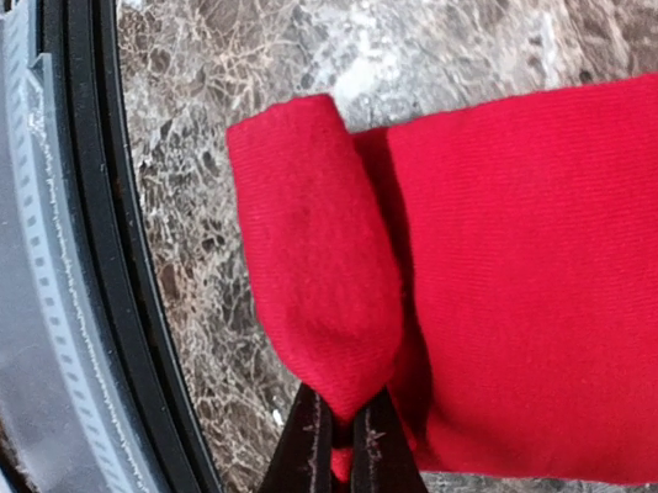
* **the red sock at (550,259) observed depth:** 6 centimetres
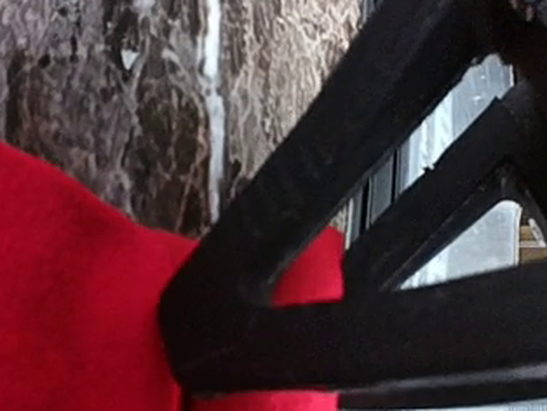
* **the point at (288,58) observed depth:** 15 centimetres
